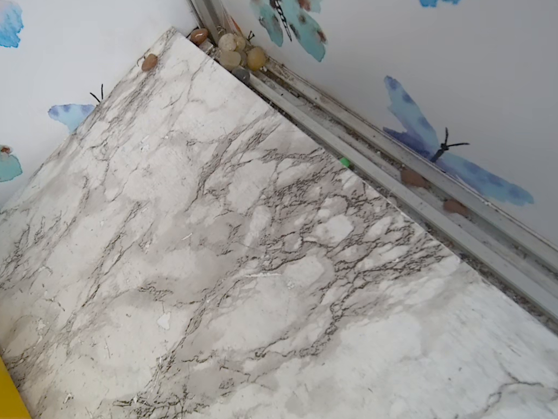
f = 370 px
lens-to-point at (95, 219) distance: 404 mm
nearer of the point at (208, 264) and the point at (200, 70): the point at (208, 264)
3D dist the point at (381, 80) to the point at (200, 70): 216 mm
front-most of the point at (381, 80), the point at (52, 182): the point at (381, 80)
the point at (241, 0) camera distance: 456 mm
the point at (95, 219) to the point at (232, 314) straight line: 213 mm
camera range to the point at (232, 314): 315 mm
